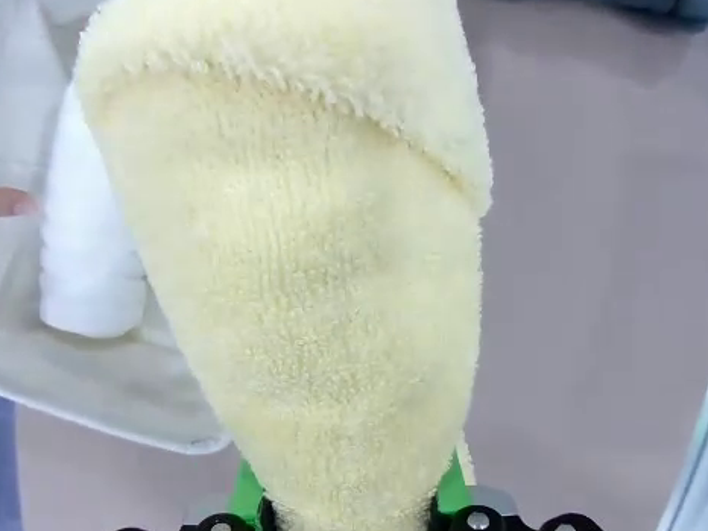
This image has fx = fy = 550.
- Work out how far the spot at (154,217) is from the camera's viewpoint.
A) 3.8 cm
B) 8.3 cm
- B)
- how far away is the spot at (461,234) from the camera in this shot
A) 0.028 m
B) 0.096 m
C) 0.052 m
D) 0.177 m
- B)
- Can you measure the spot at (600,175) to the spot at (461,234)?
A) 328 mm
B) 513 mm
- A)
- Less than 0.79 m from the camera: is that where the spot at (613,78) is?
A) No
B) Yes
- B)
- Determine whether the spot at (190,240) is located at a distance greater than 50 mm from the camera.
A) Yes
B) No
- A)
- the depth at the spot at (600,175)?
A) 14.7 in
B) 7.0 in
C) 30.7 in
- A)
